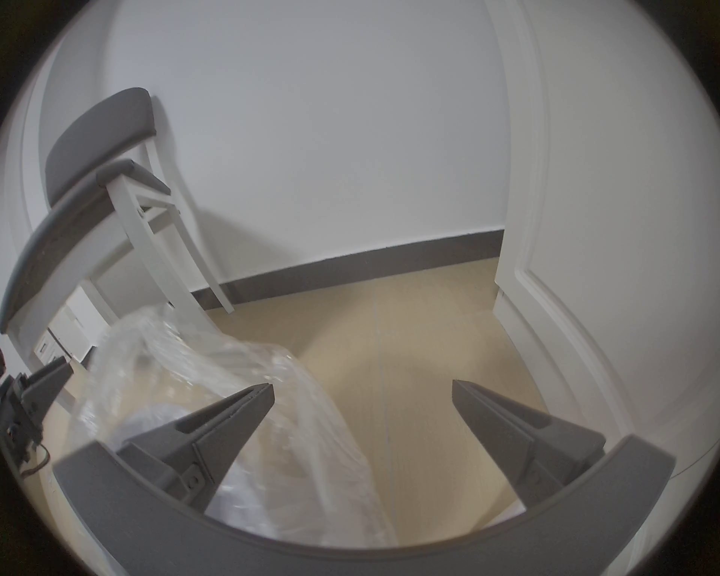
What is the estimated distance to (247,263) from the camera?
0.537 m

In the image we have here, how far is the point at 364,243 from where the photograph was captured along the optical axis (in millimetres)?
511

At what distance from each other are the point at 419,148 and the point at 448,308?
37.3 cm

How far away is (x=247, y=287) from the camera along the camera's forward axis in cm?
58.0

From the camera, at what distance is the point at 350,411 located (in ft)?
0.961

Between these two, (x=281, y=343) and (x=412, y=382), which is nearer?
(x=412, y=382)

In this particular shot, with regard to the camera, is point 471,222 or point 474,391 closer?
point 474,391

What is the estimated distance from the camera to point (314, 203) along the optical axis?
44.7 centimetres

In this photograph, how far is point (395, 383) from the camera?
1.045ft

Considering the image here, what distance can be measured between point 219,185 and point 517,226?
2.117 feet

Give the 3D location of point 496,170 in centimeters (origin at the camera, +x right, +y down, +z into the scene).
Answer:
(34.9, -30.0, 38.7)

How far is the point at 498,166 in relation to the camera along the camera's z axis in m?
0.380

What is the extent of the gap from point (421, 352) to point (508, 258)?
23.2 centimetres

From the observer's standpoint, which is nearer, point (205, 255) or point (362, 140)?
point (362, 140)

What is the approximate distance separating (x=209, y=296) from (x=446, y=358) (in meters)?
0.767

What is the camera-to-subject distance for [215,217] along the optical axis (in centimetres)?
44.6

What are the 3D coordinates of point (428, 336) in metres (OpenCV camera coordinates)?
(0.139, 0.100, 0.380)

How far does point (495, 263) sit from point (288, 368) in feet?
2.040

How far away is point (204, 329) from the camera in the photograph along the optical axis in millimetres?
234

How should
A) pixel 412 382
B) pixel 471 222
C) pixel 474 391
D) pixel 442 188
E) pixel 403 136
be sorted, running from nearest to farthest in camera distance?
pixel 474 391, pixel 412 382, pixel 403 136, pixel 442 188, pixel 471 222

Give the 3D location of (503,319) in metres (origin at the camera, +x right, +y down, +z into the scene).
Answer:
(0.294, 0.065, 0.343)

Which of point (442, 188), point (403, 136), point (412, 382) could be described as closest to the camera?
point (412, 382)

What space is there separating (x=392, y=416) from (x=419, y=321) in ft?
0.682
